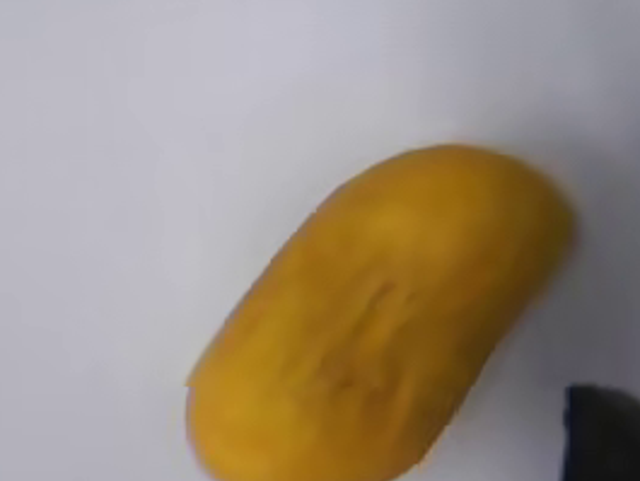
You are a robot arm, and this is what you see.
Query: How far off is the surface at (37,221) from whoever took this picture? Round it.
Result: The camera is 13in from the surface at (37,221).
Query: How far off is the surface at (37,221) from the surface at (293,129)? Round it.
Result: They're about 3in apart.
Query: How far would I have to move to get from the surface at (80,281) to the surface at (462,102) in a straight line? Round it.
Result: Roughly 5in.
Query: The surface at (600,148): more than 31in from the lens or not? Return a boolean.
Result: false
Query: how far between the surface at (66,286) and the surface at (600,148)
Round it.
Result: About 6in apart.
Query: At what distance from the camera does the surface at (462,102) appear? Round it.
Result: Somewhere near 13in.
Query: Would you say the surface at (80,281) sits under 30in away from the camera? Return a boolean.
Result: true
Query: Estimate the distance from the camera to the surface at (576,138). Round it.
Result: 13in.
